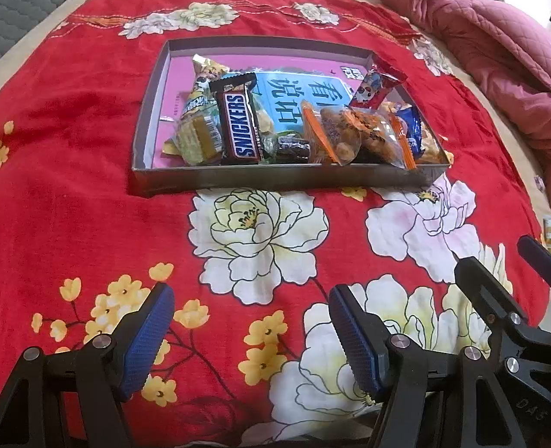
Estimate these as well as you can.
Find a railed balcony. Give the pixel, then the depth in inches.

I can't see the railed balcony here.

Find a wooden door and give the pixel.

I don't see a wooden door.

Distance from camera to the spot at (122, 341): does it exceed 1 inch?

Yes.

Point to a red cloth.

(55, 198)

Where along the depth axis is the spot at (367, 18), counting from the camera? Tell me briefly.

About 16.8 inches.

